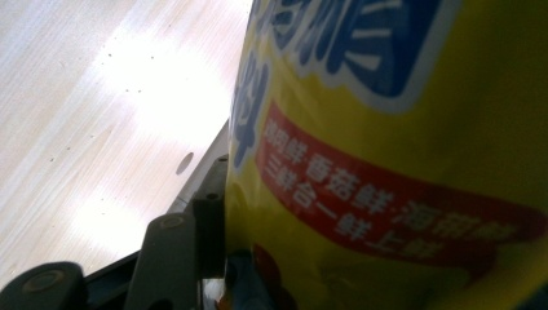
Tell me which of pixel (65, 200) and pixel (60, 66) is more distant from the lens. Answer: Pixel (65, 200)
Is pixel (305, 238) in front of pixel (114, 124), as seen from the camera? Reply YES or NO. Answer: YES
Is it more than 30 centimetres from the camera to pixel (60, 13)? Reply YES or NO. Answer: NO
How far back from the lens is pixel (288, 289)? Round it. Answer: 7 centimetres
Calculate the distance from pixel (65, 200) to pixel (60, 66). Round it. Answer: 15 centimetres
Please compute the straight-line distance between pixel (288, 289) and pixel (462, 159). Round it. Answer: 5 centimetres
